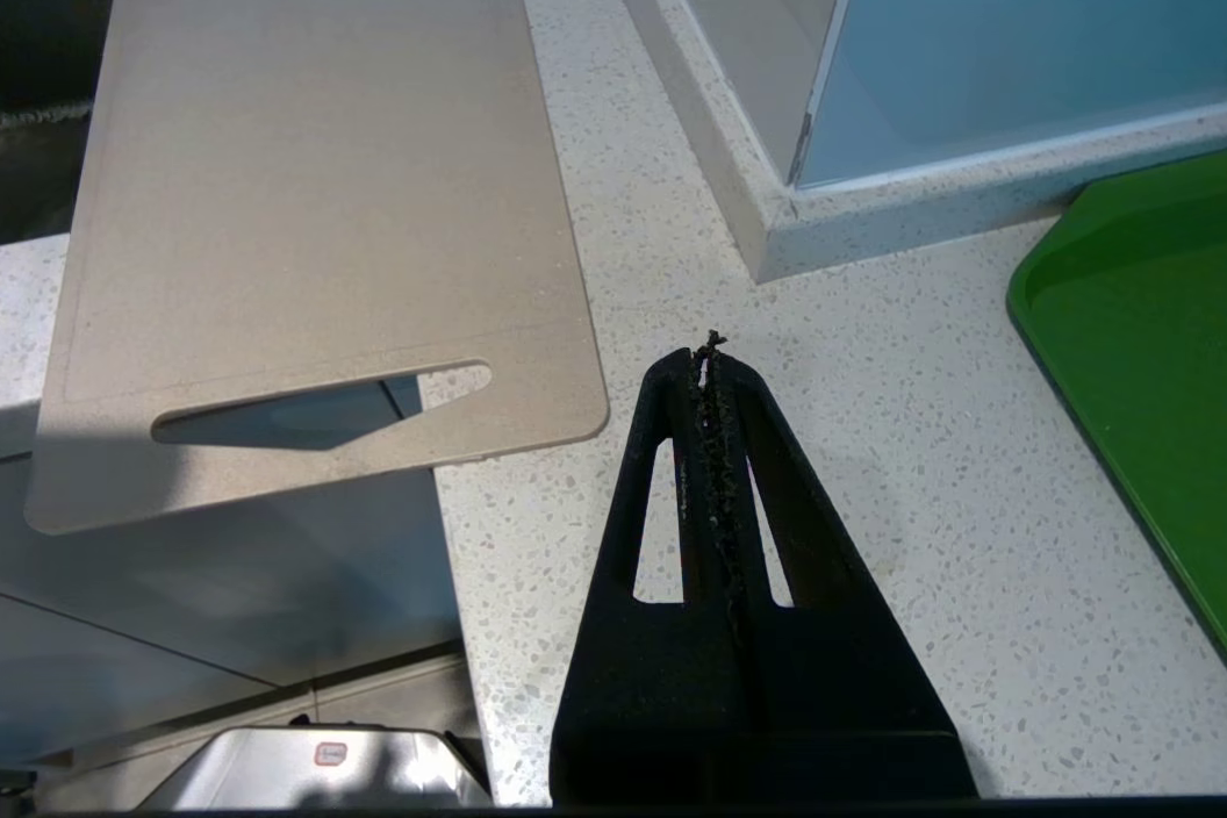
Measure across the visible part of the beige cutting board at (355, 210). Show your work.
Actual size ≈ 24.9 cm
Edge pixels: (66, 263), (560, 174)
Apparent size = √((560 − 66)² + (263 − 174)²) = 502 px
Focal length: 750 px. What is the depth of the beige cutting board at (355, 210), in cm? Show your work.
Distance = focal length × actual size ÷ apparent size = 750 × 24.9 ÷ 502 = 37.2 cm
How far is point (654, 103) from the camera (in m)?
0.42
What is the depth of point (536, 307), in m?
0.35
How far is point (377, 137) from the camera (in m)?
0.41
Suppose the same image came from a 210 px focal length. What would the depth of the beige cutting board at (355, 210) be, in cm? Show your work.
Distance = focal length × actual size ÷ apparent size = 210 × 24.9 ÷ 502 = 10.4 cm
